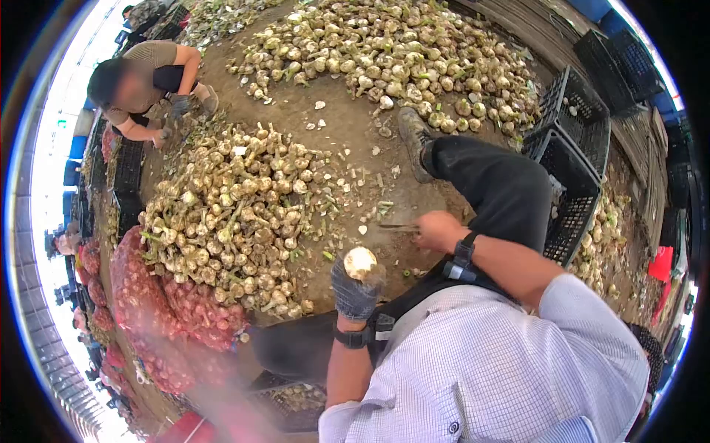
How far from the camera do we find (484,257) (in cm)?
36.4

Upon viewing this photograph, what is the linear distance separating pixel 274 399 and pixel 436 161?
1.120 meters

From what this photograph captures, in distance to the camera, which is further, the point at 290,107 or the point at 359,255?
the point at 290,107

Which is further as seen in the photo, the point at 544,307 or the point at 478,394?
the point at 544,307

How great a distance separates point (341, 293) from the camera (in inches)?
13.31

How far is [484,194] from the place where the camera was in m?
0.408

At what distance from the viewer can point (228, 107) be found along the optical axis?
81.5 cm

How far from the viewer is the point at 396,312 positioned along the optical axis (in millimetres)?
426

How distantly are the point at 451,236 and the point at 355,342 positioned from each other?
0.849ft

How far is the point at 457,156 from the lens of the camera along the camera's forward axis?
0.516 metres

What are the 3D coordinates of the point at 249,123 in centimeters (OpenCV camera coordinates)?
(-46.1, -45.5, 80.9)

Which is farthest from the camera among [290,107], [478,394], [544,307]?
[290,107]

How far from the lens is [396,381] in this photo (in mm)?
252

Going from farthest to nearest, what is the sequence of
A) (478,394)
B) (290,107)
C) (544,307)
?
(290,107) > (544,307) > (478,394)

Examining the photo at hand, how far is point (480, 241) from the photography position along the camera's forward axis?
37.2 cm

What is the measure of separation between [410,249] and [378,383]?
0.524 m

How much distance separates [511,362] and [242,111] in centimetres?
115.2

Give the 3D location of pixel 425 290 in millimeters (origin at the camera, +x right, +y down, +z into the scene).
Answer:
(140, 127, 447)

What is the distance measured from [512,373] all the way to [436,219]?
32.8cm

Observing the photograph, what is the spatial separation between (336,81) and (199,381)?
141.7 cm

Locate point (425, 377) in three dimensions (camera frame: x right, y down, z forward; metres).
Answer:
(0.084, 0.183, 0.227)

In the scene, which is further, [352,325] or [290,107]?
[290,107]

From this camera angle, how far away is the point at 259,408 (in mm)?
715
